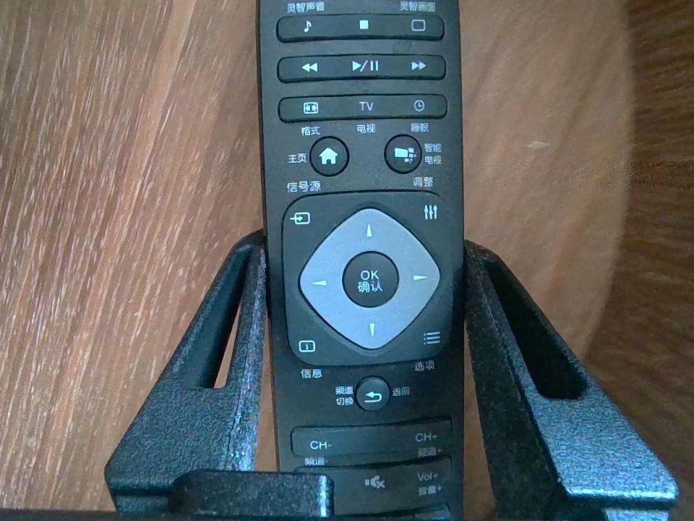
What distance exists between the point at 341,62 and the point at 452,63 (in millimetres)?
24

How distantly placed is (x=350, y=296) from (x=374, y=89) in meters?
0.04

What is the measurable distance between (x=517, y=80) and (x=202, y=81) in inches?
3.80

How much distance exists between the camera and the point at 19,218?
136 mm

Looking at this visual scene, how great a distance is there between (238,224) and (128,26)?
0.205ft

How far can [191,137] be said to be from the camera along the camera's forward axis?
0.14 metres

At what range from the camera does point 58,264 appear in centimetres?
14.0

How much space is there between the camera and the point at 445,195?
10.4cm

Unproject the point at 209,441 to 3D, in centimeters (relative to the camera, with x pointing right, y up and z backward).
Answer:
(-1.9, -2.5, -6.4)

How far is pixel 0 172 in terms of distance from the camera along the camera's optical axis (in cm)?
13.3

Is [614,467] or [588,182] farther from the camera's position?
[588,182]

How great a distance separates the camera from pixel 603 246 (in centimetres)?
16.4

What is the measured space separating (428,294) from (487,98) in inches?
3.16

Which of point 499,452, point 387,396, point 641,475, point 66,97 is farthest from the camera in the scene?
point 66,97

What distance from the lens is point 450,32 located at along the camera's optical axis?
0.344 ft

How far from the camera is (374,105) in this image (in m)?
0.10

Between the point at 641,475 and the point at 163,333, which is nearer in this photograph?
the point at 641,475

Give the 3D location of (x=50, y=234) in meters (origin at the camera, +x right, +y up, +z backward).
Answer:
(-0.089, 0.008, -0.138)

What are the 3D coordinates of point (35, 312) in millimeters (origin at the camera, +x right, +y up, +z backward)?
(-97, -16, -142)

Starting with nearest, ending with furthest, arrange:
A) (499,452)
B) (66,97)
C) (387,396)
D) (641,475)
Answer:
(641,475)
(499,452)
(387,396)
(66,97)

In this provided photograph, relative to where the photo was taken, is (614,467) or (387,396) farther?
(387,396)

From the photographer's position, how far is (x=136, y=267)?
0.466ft

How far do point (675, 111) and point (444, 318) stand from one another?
105mm
